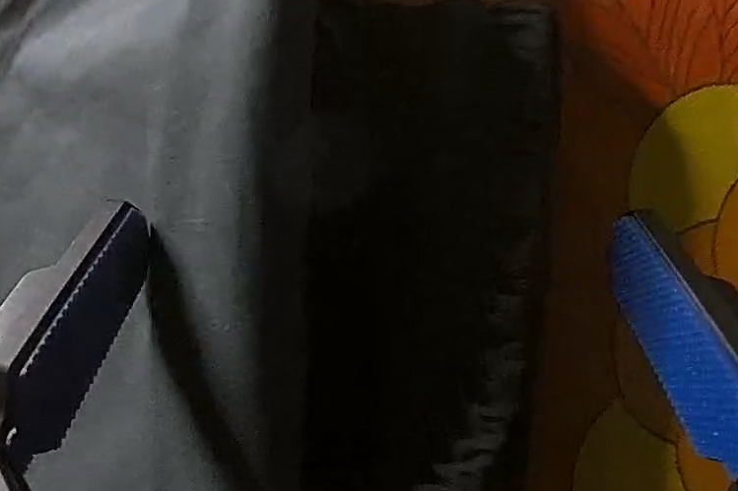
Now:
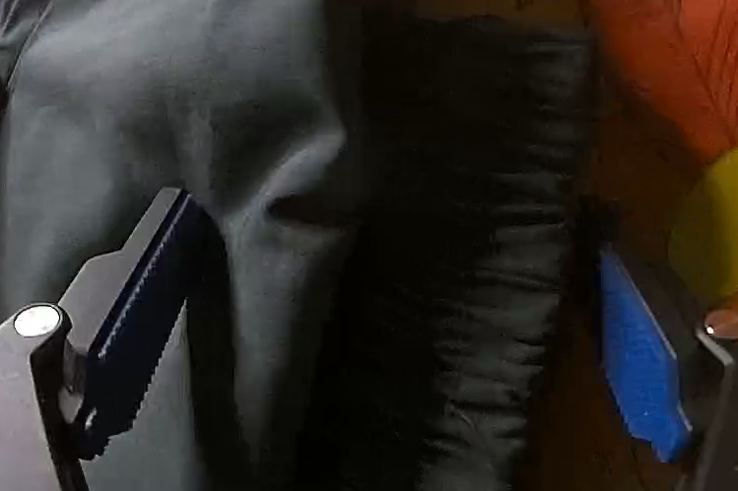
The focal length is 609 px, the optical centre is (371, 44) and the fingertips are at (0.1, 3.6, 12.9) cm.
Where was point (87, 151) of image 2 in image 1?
[78, 150]
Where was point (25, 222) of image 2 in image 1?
[22, 228]
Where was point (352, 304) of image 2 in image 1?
[351, 261]
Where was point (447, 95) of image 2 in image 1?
[423, 68]
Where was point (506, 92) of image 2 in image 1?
[478, 58]
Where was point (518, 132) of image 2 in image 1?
[492, 92]
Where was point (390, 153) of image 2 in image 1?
[371, 120]
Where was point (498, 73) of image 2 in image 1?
[468, 43]
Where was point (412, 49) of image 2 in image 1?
[385, 29]
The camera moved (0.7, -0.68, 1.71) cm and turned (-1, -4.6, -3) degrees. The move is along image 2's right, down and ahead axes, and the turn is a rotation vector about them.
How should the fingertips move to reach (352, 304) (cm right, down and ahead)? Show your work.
Same point in image 1: (351, 261)
Lens distortion: too large to triangulate
Estimated depth ≈ 11.0 cm
Right of the camera ≈ -0.4 cm
Down from the camera ≈ 5.0 cm
Offset = (right, down, depth) − fingertips = (-0.4, 5.0, 11.0) − (0.1, 3.6, 12.9) = (-0.5, 1.4, -1.9) cm
Would the fingertips close on that exact spot? yes
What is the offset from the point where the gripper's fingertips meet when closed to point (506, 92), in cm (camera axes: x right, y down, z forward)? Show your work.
Same point in image 1: (478, 58)
Lens distortion: small
Without the rotation = (478, 58) rotated by (1, 4.6, 3) degrees = (529, 54)
Shift in y = 54 − 92 = -38 px
Pixels from centre = 54 − 44 = 10 px
Depth = (focal length × move down − pixels from centre × move ahead) ÷ shift = (609 × (-0.68) − 10 × 1.71) ÷ (-38) = (-414.12 − 17.1) ÷ (-38) = -431.22 ÷ (-38) = 11.3 cm
Right of the camera = (x − centre x) × depth ÷ focal length = (506 − 371) × 11.3 ÷ 609 = 2.5 cm
Down from the camera = (y − centre y) × depth ÷ focal length = (92 − 44) × 11.3 ÷ 609 = 0.9 cm
Offset = (right, down, depth) − fingertips = (2.5, 0.9, 11.3) − (0.1, 3.6, 12.9) = (2.4, -2.7, -1.6) cm
Would the fingertips close on that exact spot? no
